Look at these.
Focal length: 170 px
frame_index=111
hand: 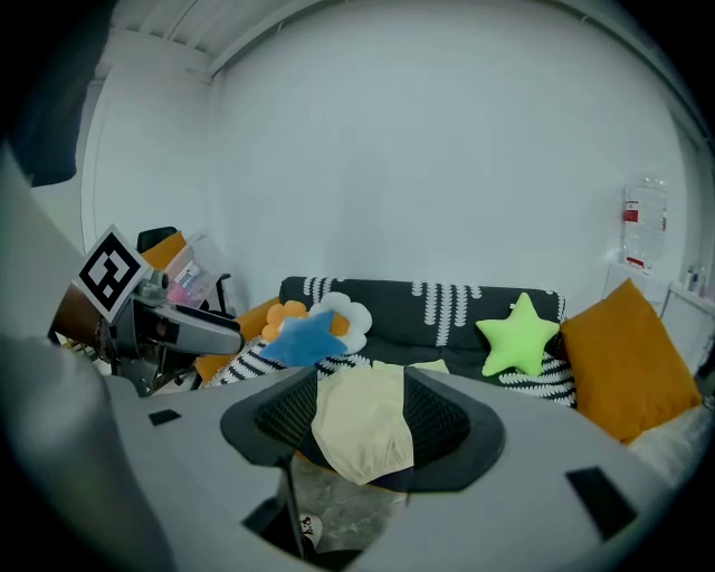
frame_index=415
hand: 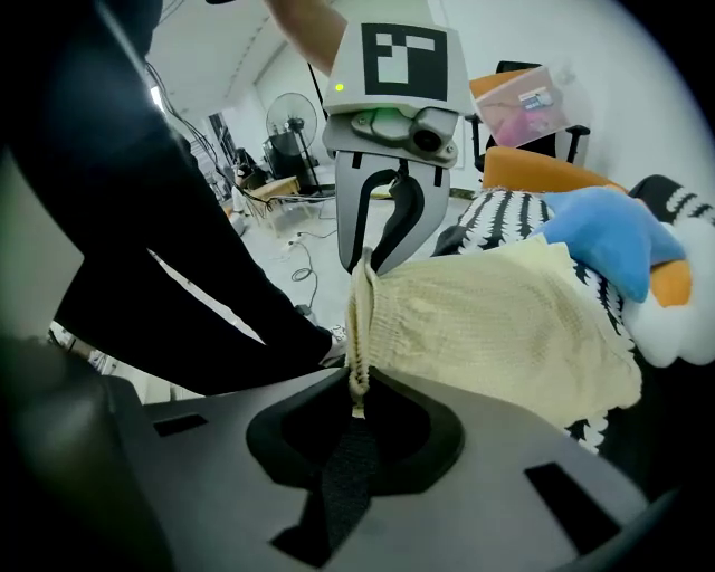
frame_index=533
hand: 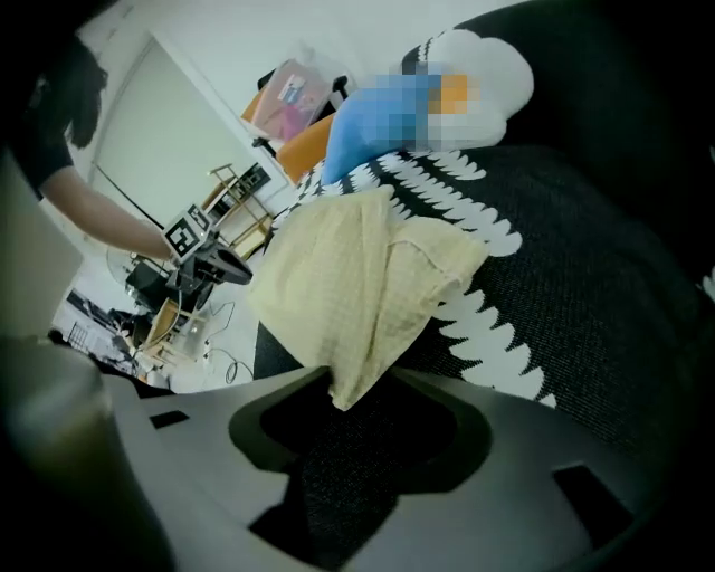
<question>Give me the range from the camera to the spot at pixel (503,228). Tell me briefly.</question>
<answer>The camera is 0.124 m from the spot at pixel (503,228).</answer>
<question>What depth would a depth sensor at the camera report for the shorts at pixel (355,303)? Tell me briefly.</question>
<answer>The depth is 0.127 m.</answer>
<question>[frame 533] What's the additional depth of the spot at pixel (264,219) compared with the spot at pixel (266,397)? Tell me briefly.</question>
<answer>The spot at pixel (264,219) is 1.262 m farther back.</answer>
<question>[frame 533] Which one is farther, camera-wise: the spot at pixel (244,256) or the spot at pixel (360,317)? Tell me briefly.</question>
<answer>The spot at pixel (244,256) is the farther one.</answer>
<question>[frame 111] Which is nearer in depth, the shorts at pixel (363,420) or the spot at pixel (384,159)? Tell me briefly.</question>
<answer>The shorts at pixel (363,420), it seems.</answer>
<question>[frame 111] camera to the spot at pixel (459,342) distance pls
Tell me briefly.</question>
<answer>Roughly 0.655 m.</answer>
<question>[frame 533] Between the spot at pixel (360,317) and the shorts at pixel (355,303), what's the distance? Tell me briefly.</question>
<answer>Just about 0.012 m.</answer>
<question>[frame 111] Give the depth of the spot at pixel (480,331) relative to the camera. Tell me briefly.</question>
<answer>Close to 0.588 m.</answer>
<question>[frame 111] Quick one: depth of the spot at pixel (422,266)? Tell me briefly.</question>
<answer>Around 0.731 m.</answer>
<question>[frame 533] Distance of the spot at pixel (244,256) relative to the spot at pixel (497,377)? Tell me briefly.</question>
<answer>It's about 1.813 m.</answer>
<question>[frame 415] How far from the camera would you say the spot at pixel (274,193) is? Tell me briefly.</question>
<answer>Depth: 1.224 m.</answer>
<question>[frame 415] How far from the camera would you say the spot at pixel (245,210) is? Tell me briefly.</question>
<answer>I'd say 2.115 m.</answer>
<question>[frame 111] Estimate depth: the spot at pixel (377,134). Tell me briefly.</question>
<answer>Around 0.596 m.</answer>
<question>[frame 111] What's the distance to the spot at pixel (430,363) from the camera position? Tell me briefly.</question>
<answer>The camera is 0.609 m from the spot at pixel (430,363).</answer>
